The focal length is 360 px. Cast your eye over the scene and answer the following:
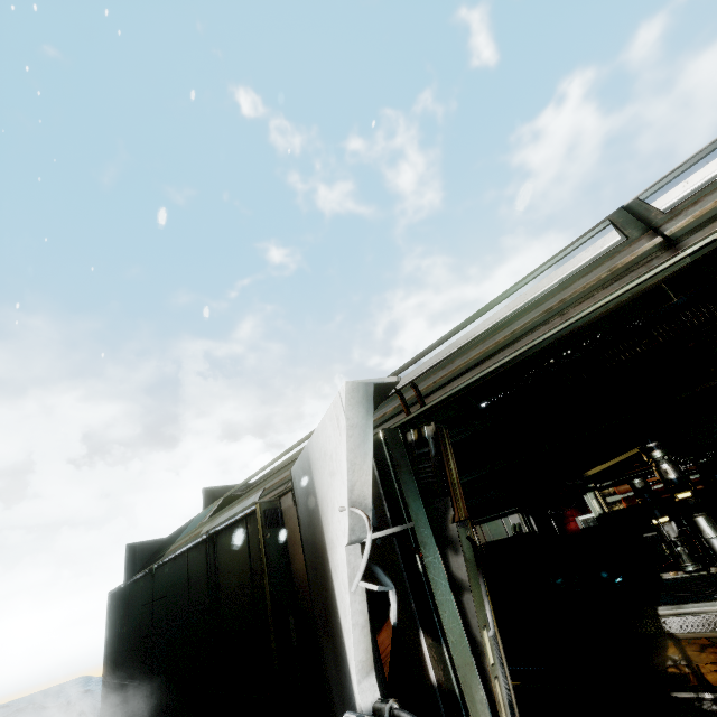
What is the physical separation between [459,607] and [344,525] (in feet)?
3.23

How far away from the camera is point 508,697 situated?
6.49 ft

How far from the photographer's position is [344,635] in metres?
1.87

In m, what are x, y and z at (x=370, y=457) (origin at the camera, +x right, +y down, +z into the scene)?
(0.06, 0.49, 1.77)

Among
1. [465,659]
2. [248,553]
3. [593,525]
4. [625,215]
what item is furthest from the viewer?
[593,525]

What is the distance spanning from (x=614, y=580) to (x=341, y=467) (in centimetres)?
1006

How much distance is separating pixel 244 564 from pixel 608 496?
340 inches

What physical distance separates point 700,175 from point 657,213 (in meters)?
2.75

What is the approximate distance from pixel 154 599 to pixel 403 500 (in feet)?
17.5

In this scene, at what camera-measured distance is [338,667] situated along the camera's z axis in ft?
6.48

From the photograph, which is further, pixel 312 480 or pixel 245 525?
pixel 245 525

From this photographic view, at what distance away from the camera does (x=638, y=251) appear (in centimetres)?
189

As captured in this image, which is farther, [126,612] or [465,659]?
[126,612]

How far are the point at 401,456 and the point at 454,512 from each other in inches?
18.6

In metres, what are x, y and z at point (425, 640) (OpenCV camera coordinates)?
(0.38, 1.61, 2.04)

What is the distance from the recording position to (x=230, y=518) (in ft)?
12.6

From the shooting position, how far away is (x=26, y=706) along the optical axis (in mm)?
10664

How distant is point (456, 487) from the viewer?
2348mm

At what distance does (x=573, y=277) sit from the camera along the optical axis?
2.27 m

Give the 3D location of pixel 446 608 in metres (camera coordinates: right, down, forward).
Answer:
(0.50, 1.42, 2.03)

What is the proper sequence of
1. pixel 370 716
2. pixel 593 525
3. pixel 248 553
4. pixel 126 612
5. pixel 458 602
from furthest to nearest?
pixel 593 525, pixel 126 612, pixel 248 553, pixel 458 602, pixel 370 716

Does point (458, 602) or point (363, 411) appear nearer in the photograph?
point (363, 411)

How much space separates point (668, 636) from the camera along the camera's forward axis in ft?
18.7
